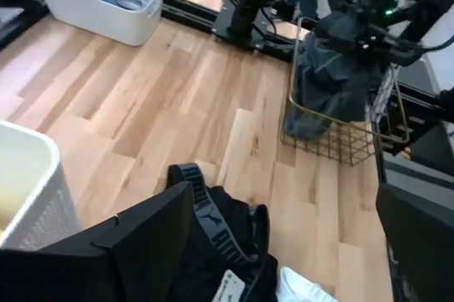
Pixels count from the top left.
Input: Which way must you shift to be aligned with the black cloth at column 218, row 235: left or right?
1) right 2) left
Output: 2) left
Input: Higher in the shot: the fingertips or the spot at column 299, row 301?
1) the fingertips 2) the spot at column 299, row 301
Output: 1) the fingertips
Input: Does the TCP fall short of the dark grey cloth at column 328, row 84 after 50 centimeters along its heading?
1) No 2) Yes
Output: 1) No
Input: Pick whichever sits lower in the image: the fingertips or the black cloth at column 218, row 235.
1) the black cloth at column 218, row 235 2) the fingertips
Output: 1) the black cloth at column 218, row 235
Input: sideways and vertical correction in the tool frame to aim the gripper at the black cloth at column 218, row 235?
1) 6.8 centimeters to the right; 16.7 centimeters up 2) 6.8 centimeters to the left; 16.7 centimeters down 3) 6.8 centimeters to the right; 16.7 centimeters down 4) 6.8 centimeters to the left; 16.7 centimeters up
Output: 2) 6.8 centimeters to the left; 16.7 centimeters down
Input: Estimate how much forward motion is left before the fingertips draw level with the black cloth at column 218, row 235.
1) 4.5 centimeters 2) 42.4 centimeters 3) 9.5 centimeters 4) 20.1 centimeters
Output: 4) 20.1 centimeters
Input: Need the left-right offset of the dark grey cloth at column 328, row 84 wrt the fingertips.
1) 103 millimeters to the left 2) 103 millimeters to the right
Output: 2) 103 millimeters to the right
